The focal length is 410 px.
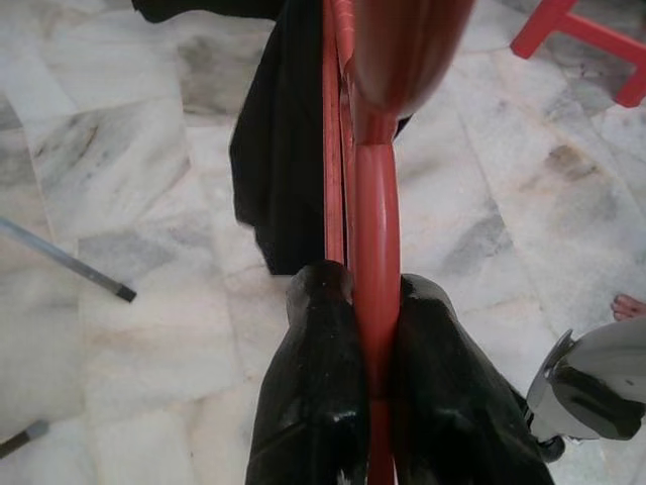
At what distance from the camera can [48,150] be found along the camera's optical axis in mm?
868

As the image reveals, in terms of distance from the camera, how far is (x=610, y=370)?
1.131 feet

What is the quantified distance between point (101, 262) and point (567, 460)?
92.1 cm

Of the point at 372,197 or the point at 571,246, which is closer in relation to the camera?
the point at 372,197

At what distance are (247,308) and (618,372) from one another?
23.13 inches

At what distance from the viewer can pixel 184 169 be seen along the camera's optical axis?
86.7cm

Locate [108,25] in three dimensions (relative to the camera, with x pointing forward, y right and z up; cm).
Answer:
(100.0, -53.8, 53.8)

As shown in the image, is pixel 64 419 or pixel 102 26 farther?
pixel 102 26

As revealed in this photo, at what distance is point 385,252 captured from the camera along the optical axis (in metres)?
0.07

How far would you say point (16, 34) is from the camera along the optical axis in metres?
0.97

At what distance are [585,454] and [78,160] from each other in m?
1.13

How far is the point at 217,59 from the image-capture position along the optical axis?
97.6cm

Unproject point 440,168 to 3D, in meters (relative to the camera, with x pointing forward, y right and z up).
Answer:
(0.908, 0.252, 0.168)

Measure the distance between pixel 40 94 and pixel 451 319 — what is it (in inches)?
44.50

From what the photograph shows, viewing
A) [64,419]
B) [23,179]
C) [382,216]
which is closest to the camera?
[382,216]

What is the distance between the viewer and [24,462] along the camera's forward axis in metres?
0.66

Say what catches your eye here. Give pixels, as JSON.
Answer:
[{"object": "hanger", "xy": [375, 253]}]

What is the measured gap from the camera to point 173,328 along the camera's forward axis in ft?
2.47
